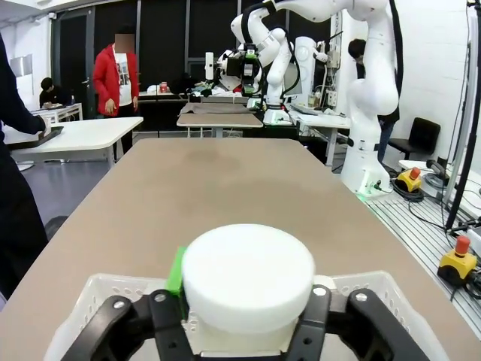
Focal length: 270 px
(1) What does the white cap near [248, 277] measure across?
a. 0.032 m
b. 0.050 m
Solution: b
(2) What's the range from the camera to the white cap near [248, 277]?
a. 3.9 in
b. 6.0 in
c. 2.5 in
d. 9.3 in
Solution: a
